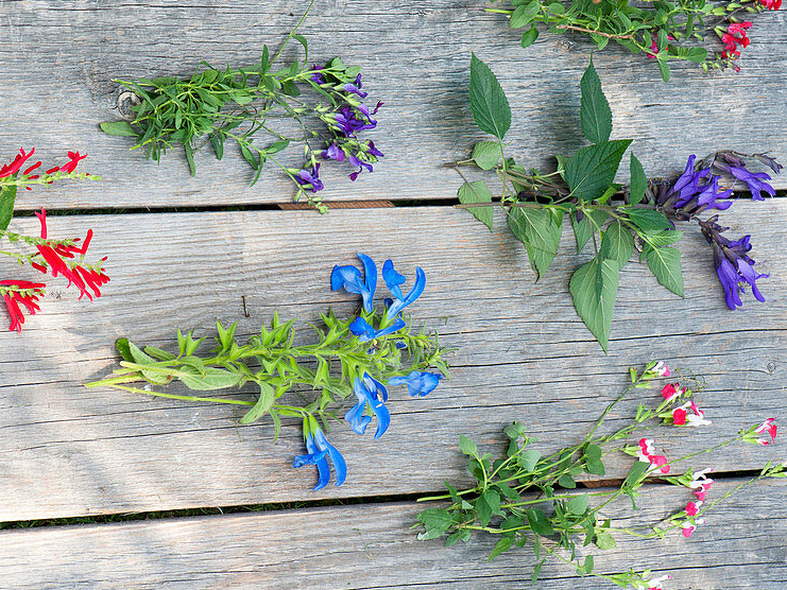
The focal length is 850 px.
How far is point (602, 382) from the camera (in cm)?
57.0
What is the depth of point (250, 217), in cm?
53.9
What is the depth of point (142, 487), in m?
0.53
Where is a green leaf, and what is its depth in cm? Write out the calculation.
Location: (596, 295)
Edge pixels: (595, 258), (603, 350)
Size in pixels = √((603 − 595)² + (350 − 258)²) = 92 px
Real size ≈ 5.9 cm
Distance from the camera = focal length × real size ÷ size in pixels = 850 × 5.9 ÷ 92 = 54.5 cm
